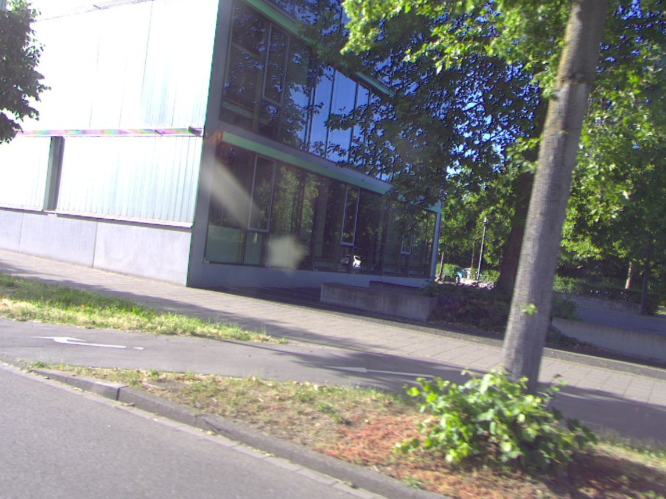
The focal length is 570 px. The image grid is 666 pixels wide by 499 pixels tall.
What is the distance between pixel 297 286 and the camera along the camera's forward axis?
18433mm

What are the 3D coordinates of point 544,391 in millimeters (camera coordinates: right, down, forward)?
(2703, 1746, 7175)

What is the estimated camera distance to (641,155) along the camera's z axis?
1083cm

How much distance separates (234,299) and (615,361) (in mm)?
7939

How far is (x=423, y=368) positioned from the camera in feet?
25.6

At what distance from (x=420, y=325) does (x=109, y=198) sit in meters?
9.67

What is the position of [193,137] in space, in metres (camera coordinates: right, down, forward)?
(-3.54, -2.73, 14.78)

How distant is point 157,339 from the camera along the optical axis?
8136mm

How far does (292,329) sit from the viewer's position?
32.7 feet

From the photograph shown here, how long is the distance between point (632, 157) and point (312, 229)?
11.5m

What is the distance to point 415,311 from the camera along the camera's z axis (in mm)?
13427

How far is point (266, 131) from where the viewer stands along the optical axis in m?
17.7

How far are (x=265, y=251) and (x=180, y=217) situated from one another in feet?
9.78

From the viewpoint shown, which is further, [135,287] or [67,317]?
[135,287]

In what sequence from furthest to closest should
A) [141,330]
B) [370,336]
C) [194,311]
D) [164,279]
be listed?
[164,279], [194,311], [370,336], [141,330]

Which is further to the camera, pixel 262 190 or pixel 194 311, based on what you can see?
pixel 262 190

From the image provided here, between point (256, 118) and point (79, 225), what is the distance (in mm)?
5990

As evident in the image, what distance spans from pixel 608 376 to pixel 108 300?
8.62 m

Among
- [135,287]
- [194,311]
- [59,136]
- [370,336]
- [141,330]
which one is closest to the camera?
[141,330]

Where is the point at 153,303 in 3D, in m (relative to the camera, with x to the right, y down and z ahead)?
(-3.50, 1.01, 11.32)

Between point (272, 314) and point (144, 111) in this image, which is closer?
point (272, 314)

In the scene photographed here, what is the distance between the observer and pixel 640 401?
7.29m

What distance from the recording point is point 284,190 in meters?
18.0
